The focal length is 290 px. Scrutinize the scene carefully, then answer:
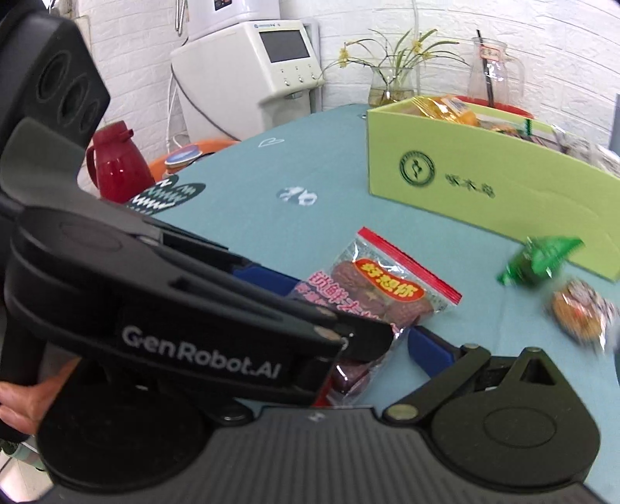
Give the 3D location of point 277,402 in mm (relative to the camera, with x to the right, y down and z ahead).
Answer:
(-11, 35, 65)

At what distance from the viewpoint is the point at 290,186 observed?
0.331 m

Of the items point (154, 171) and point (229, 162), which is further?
point (154, 171)

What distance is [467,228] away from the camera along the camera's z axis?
0.780 ft

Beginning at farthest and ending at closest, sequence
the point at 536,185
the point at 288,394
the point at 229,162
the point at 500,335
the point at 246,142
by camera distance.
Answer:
1. the point at 246,142
2. the point at 229,162
3. the point at 536,185
4. the point at 500,335
5. the point at 288,394

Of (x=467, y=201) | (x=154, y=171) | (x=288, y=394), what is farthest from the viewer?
(x=154, y=171)

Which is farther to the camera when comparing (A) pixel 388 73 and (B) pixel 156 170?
(B) pixel 156 170

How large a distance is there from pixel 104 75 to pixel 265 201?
0.891m

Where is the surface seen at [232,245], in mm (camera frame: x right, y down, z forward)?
(-79, -12, 251)

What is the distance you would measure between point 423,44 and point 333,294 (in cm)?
70.0

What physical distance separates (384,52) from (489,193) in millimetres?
623

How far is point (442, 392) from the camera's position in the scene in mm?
63

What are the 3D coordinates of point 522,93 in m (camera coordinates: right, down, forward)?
(0.421, -0.344, 0.415)

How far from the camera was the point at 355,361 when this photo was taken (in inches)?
4.93

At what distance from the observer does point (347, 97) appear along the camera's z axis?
75.0 cm

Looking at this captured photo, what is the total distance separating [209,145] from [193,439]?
0.868m

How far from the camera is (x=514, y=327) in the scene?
0.154 m

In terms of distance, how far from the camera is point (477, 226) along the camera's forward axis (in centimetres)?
23.8

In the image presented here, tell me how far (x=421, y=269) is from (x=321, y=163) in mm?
268

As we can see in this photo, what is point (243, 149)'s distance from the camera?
0.468 metres

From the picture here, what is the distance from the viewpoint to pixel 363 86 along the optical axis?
70.0 cm

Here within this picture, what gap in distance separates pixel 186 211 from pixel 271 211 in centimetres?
11.1

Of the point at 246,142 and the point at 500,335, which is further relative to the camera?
the point at 246,142
